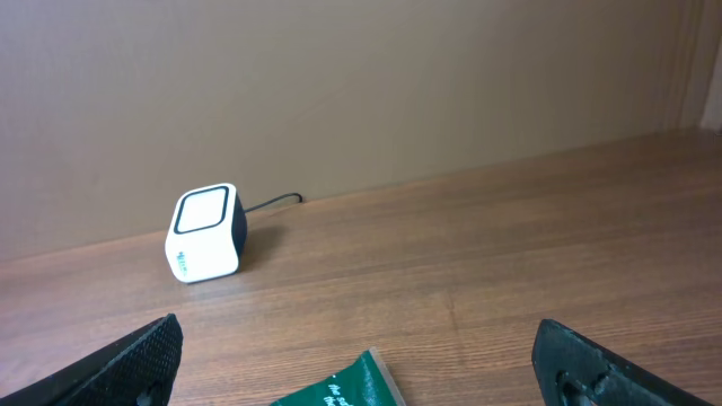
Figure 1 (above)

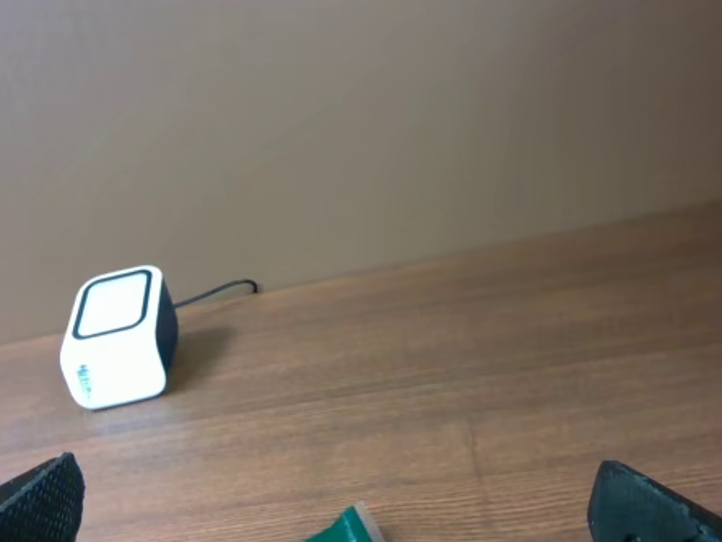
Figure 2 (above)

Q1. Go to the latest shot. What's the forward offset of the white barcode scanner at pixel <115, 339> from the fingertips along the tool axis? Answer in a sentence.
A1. Ignoring sideways offset, the white barcode scanner at pixel <115, 339> is ahead of the fingertips along the gripper's axis by 13.0 inches.

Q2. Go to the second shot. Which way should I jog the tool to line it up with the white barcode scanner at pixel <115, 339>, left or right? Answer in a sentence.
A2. Relative to the gripper, the white barcode scanner at pixel <115, 339> is on the left.

